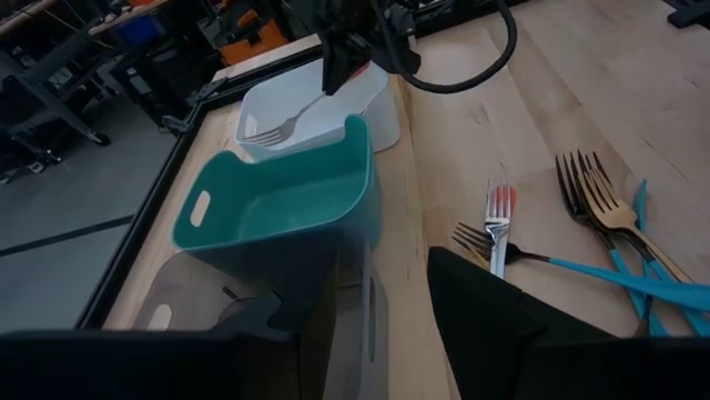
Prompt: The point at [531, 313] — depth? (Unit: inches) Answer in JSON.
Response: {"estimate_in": 2.6}

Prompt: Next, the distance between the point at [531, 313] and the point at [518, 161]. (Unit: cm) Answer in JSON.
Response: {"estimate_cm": 32.9}

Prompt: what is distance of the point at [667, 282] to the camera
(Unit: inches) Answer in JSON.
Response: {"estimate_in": 9.2}

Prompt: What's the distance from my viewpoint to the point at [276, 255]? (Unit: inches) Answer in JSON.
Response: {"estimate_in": 12.7}

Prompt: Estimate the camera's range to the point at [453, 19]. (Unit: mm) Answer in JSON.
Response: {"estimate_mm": 593}

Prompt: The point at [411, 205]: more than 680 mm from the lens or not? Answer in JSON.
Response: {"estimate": false}

